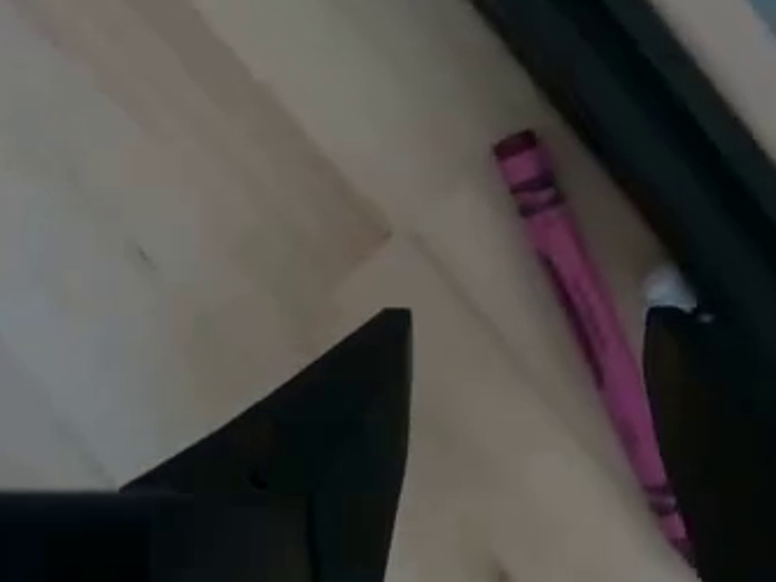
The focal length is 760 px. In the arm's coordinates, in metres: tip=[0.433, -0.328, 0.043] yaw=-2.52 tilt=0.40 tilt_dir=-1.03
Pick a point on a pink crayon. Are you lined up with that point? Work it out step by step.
Pink crayon: at (576, 299)
Where the gripper would land: (512, 311)
Error right in the picture ≈ 0.012 m
Error up in the picture ≈ 0.003 m
Picture right, in the arm's axes = (cos(yaw), sin(yaw)) = (cos(-2.52), sin(-2.52)) = (-0.813, -0.582)
Picture up, in the arm's axes = (-sin(yaw), cos(yaw)) = (0.582, -0.813)
Move = error right × picture right + error up × picture up = 0.012 × (-0.813, -0.582) + 0.003 × (0.582, -0.813) = (-0.008, -0.009) m
Target = tip + move = (0.433, -0.328) + (-0.008, -0.009) = (0.425, -0.337) m
Length of the move = √((-0.008)² + (-0.009)²) = 0.012 m
Lined up (within 0.02 m)? 0.012 < 0.02, so yes
